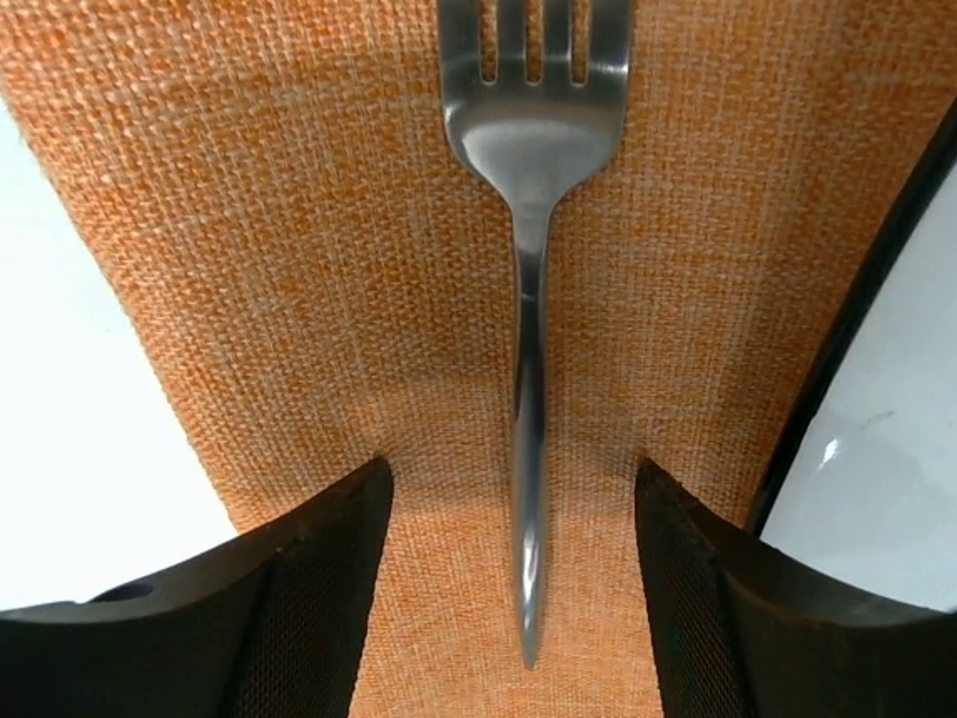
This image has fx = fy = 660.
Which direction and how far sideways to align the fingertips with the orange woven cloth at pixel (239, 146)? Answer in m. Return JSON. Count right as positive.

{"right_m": -0.036}

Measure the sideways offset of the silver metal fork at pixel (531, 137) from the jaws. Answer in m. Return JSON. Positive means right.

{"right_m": 0.006}

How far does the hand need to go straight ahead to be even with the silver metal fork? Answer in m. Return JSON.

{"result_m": 0.009}

